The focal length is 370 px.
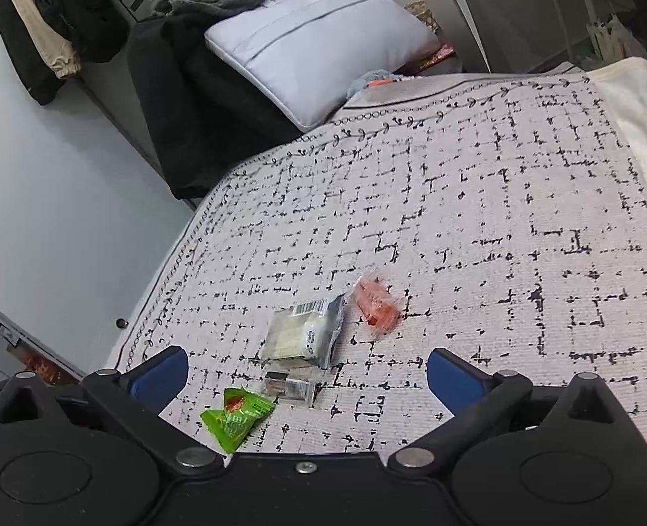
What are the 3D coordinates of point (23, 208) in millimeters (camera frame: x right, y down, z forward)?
(-1119, -203, 1048)

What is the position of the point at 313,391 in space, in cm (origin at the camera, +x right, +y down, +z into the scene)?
(-0.7, 10.2, 28.5)

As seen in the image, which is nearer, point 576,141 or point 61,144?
point 576,141

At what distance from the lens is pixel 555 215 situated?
0.254 meters

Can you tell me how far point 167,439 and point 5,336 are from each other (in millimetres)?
1784

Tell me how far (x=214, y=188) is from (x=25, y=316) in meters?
1.018

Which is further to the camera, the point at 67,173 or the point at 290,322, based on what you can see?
the point at 67,173

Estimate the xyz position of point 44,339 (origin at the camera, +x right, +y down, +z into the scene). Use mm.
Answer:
(-1042, 293, 1086)

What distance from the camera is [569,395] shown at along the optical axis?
2.81 inches

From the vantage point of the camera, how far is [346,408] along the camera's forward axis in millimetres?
262

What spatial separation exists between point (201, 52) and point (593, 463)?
71.1cm

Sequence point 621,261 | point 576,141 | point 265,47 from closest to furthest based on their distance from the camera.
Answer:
point 621,261 < point 576,141 < point 265,47

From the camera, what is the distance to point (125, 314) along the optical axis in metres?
1.390

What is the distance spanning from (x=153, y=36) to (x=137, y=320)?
486 mm

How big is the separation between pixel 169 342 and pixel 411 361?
33.8 cm

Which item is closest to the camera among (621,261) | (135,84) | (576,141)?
(621,261)

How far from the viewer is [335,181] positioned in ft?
1.525

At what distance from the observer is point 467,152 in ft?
1.173

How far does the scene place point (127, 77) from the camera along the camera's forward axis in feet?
3.785

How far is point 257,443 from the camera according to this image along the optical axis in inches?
11.39

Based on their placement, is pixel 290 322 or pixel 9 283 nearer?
pixel 290 322

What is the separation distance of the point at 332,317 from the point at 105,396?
24.6cm

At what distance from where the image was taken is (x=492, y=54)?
2.422ft
